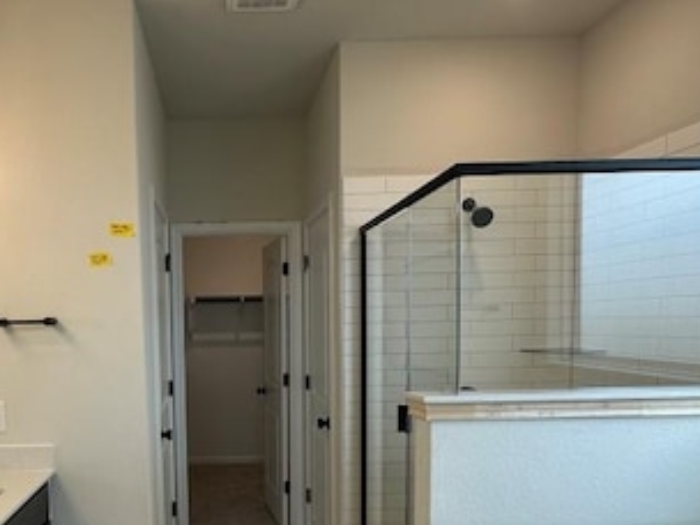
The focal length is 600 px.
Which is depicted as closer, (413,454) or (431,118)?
(413,454)

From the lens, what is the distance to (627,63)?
9.85 ft

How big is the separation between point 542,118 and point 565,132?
0.43ft

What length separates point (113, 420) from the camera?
220 cm

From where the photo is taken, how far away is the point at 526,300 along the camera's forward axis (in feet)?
8.98

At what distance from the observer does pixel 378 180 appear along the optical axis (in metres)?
3.03

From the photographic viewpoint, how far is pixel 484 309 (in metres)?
2.57

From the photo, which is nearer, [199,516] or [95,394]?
[95,394]

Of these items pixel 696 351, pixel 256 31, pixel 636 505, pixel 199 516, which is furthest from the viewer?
pixel 199 516

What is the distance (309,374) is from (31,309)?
75.8 inches

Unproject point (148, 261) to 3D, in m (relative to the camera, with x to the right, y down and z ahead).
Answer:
(-0.88, -0.01, 2.50)

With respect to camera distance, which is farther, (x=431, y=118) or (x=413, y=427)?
(x=431, y=118)

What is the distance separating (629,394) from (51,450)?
2.03 meters

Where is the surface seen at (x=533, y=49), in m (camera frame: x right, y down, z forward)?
(0.78, -0.95, 3.28)

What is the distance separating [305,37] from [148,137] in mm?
841

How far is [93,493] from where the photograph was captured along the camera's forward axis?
2.15 metres

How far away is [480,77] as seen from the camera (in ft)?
10.5

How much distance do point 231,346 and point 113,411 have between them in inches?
155

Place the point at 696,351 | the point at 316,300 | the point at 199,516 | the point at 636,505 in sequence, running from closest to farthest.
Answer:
the point at 636,505, the point at 696,351, the point at 316,300, the point at 199,516

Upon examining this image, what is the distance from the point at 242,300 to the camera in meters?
6.13

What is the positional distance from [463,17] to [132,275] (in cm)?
182

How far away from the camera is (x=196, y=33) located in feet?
9.13

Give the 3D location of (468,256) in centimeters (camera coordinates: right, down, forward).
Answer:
(43, 0, 258)
